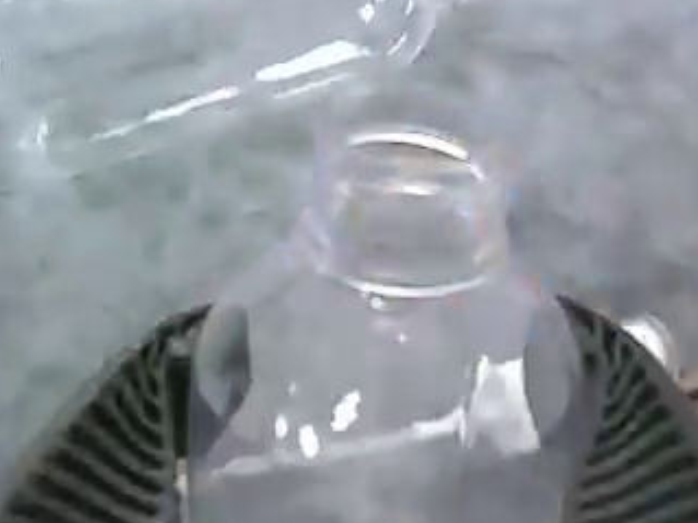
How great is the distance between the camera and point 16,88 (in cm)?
23.1

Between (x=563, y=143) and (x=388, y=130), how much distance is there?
0.145 feet

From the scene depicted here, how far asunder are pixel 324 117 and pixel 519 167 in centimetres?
4.9

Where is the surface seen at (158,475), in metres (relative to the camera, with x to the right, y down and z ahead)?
(-0.019, 0.022, 0.104)

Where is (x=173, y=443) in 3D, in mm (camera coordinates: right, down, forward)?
(-19, 20, 112)

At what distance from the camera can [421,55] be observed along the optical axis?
0.243m

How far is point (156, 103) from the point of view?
233 millimetres

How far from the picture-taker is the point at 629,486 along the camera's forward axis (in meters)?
0.100

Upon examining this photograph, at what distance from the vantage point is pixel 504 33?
0.247 meters

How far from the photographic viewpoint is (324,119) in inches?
9.32

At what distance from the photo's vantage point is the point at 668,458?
0.335ft

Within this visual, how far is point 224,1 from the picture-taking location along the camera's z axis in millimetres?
241

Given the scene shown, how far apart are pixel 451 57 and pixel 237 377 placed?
0.141 metres

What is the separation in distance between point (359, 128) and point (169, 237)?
5.2 centimetres

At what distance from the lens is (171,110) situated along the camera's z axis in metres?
0.234

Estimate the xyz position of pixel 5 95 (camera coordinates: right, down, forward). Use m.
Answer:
(-0.079, -0.038, 0.231)
